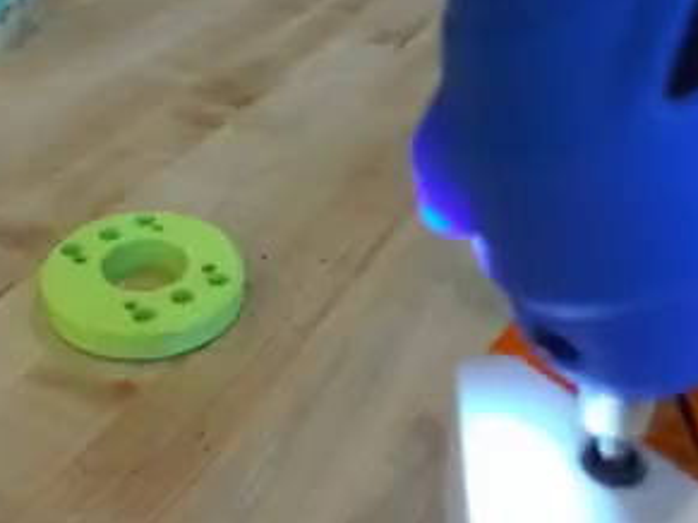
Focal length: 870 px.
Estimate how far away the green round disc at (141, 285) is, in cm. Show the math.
True span ≈ 8.6 cm
Edge pixels: (41, 285), (243, 285)
Span in pixels = 243 - 41 = 202 px
Depth = focal length * true span / span in pixels = 870 * 8.6 / 202 = 37.0 cm
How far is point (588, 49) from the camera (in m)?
0.073
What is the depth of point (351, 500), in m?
0.334
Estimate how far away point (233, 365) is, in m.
0.382
